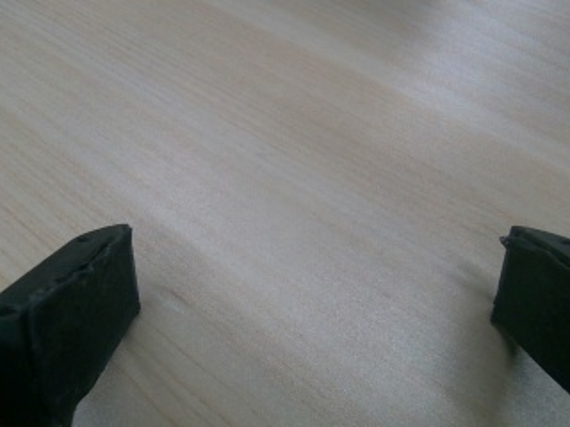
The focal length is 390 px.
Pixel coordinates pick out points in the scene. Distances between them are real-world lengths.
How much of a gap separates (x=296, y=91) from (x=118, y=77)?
6.3cm

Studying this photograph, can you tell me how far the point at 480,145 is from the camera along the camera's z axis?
0.12m

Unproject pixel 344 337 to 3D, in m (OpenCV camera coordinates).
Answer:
(0.015, 0.031, 0.096)

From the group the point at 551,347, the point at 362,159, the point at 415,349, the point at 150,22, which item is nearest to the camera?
the point at 551,347

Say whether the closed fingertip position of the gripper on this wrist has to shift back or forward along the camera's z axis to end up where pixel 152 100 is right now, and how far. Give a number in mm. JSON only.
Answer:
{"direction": "forward", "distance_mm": 18}

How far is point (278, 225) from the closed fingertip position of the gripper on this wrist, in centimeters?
1.0

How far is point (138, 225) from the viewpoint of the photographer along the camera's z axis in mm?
110

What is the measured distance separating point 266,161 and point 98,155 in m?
0.05

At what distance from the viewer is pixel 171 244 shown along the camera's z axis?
0.351ft

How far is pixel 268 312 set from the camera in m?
0.10

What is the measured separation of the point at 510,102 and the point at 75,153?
0.14 m

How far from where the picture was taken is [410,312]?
0.326 feet

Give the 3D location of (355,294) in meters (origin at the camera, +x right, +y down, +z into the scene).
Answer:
(0.018, 0.021, 0.101)

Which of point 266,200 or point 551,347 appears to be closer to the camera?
point 551,347

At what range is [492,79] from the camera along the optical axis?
0.14 meters

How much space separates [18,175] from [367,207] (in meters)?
0.11

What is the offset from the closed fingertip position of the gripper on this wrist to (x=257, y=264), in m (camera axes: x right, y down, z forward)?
(-0.015, 0.007, -0.008)

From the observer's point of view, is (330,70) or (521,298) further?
(330,70)

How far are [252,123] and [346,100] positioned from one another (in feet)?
0.11

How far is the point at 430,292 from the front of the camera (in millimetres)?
102

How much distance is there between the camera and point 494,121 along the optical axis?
0.419ft

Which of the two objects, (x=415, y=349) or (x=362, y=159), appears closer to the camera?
(x=415, y=349)

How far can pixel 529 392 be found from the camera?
0.300 ft

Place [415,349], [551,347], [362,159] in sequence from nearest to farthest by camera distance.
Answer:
[551,347] < [415,349] < [362,159]

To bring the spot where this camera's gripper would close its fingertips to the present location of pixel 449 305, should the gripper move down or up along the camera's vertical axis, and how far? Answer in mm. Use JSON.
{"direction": "down", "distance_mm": 17}

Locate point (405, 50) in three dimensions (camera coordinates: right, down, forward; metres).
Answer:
(0.044, -0.060, 0.143)

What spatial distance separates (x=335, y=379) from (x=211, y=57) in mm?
115
